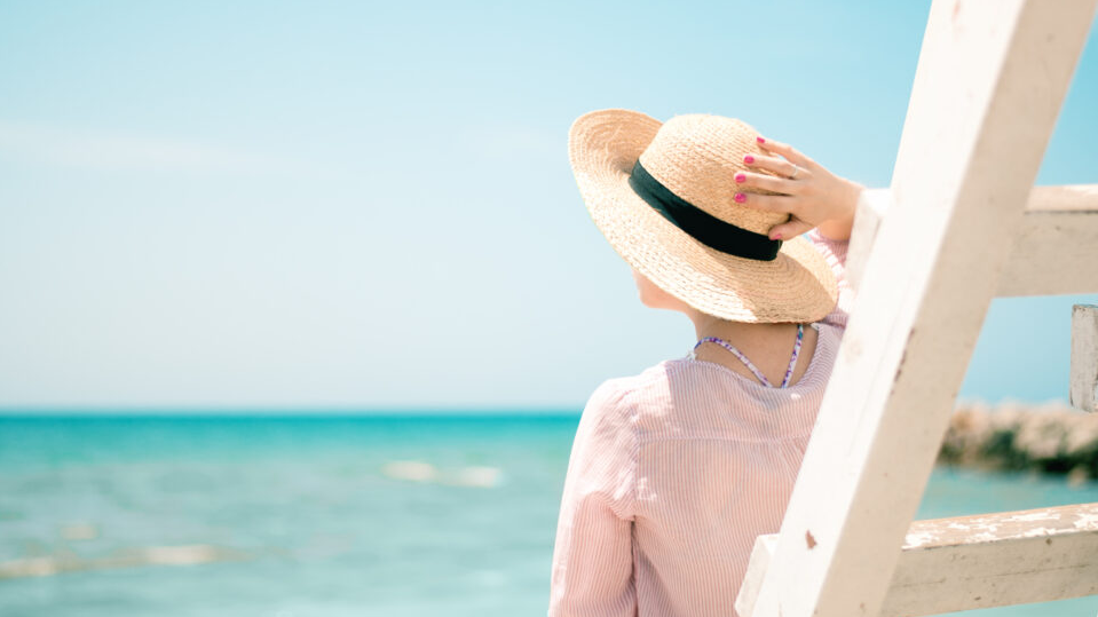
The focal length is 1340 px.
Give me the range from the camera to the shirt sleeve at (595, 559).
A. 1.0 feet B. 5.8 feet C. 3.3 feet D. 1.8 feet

B. 5.8 feet

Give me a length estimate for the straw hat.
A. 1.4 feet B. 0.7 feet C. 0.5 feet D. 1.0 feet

A. 1.4 feet

